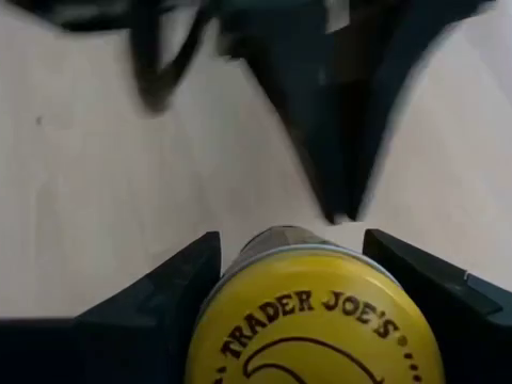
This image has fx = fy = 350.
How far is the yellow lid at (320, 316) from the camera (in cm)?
6.3
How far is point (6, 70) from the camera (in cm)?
24.5
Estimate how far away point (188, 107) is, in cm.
24.6
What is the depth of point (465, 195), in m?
0.24
